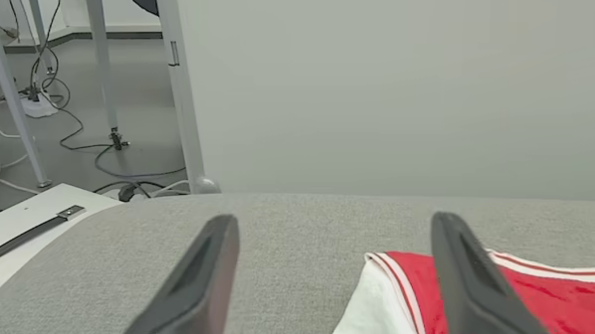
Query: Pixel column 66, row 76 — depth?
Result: 207cm.
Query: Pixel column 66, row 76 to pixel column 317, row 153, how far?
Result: 175cm.
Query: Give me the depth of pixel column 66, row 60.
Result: 232cm.
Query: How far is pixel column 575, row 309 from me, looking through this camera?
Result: 26cm.
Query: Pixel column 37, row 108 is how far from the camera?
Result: 165cm.
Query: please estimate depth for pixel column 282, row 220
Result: 40cm.
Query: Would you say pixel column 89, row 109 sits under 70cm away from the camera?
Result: Nope.
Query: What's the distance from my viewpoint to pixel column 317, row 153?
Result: 66cm.
